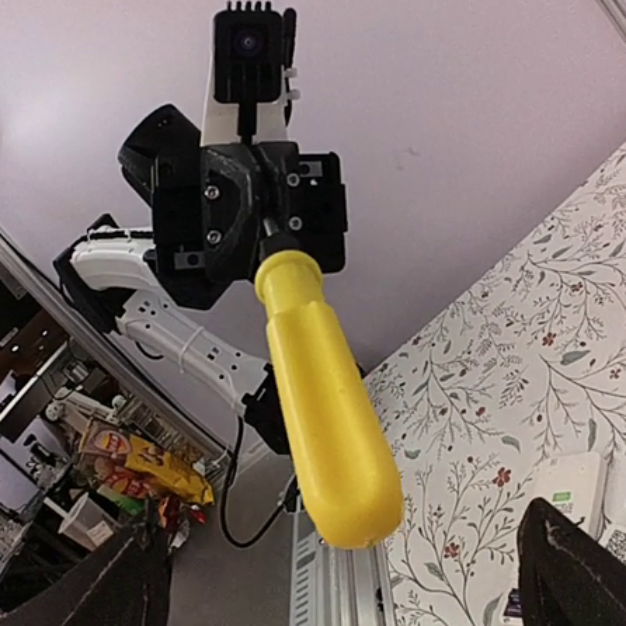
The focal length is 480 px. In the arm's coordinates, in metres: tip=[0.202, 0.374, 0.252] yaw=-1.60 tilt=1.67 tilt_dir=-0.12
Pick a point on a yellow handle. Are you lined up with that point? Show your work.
Yellow handle: pixel (315, 390)
Going straight down, the gripper lands: below the picture
Error right in the picture ≈ 0.020 m
Error up in the picture ≈ 0.004 m
Picture right, in the arm's axes = (cos(yaw), sin(yaw)) = (cos(-1.60), sin(-1.60)) = (-0.029, -1.000)
Picture up, in the arm's axes = (-sin(yaw), cos(yaw)) = (1.000, -0.029)
Move = error right × picture right + error up × picture up = 0.020 × (-0.029, -1.000) + 0.004 × (1.000, -0.029) = (0.003, -0.020) m
Goal = tip + move = (0.202, 0.374) + (0.003, -0.020) = (0.205, 0.354) m
Length of the move = √(0.003² + (-0.020)²) = 0.02022 m
Lined up (within 0.02 m)? 0.02022 ≥ 0.02, so no
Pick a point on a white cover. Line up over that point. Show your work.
White cover: pixel (567, 491)
Going straight down, the gripper lands: below the picture
Error right in the picture ≈ 0.017 m
Error up in the picture ≈ 0.166 m
Picture right, in the arm's axes = (cos(yaw), sin(yaw)) = (cos(-1.60), sin(-1.60)) = (-0.029, -1.000)
Picture up, in the arm's axes = (-sin(yaw), cos(yaw)) = (1.000, -0.029)
Move = error right × picture right + error up × picture up = 0.017 × (-0.029, -1.000) + 0.166 × (1.000, -0.029) = (0.166, -0.022) m
Goal = tip + move = (0.202, 0.374) + (0.166, -0.022) = (0.368, 0.352) m
Length of the move = √(0.166² + (-0.022)²) = 0.167 m
Lined up already (within 0.02 m)? 0.167 ≥ 0.02, so no
